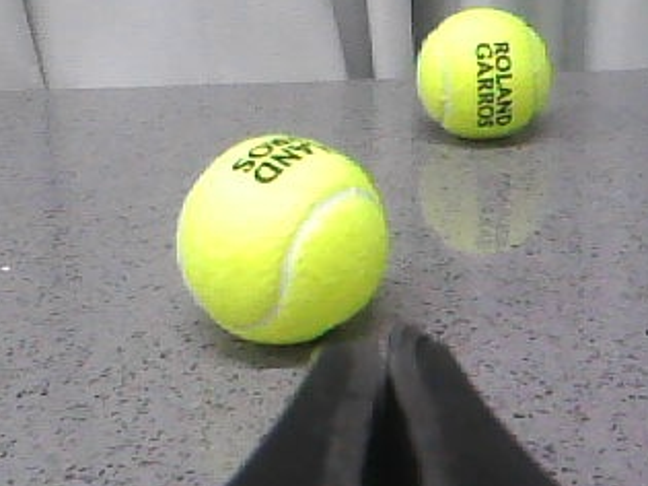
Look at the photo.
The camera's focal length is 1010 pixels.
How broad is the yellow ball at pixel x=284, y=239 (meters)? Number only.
0.07

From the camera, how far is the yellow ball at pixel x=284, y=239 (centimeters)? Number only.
30

